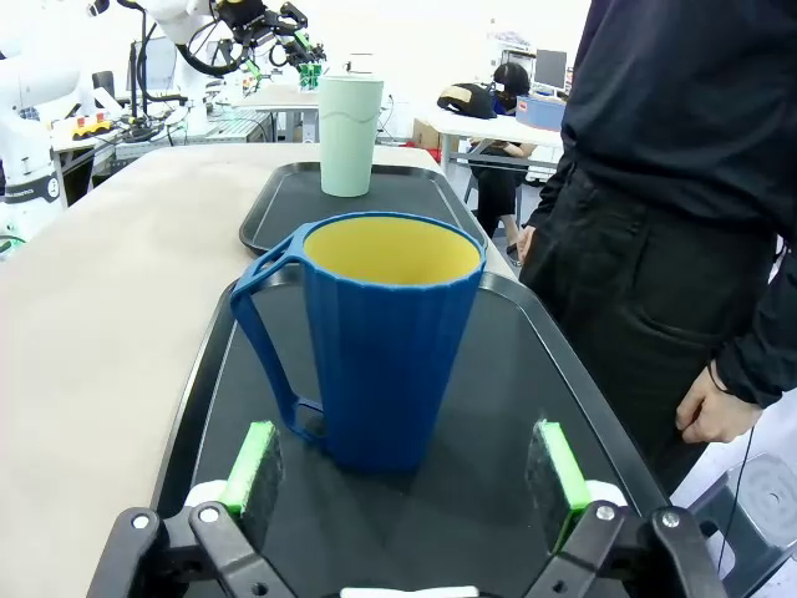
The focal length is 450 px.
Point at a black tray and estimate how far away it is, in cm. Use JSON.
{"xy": [292, 199], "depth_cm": 57.4}
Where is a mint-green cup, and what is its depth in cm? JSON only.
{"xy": [350, 100], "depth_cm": 51.4}
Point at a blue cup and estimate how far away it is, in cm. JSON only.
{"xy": [394, 329], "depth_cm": 16.5}
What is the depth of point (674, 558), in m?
0.07
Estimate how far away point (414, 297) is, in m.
0.16
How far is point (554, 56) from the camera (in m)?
3.26
